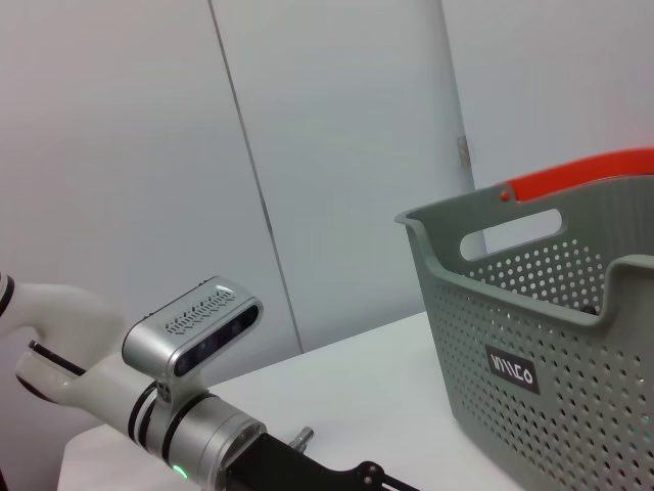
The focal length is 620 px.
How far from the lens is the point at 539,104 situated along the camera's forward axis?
72.0 centimetres

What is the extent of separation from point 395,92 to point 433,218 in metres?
0.360

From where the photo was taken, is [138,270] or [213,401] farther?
[138,270]

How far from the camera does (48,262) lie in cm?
77.9

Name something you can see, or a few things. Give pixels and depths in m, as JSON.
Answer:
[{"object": "bin", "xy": [552, 339], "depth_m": 0.354}]

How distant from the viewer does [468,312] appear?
1.471ft

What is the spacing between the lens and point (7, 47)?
734 mm

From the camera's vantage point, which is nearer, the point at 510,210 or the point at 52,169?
the point at 510,210

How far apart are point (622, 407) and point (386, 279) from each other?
59.5 centimetres

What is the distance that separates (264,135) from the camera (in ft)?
2.725

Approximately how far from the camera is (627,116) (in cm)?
60.4

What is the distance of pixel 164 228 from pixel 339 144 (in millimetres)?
263

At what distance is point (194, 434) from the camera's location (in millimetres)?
447

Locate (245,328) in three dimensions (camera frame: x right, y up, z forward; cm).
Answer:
(-6.6, -6.1, 46.6)

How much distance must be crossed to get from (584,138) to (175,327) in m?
0.477

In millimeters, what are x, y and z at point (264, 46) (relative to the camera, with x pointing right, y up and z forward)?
(-90, 262, 811)

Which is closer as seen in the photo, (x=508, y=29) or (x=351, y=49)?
(x=508, y=29)

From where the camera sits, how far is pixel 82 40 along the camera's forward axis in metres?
0.754
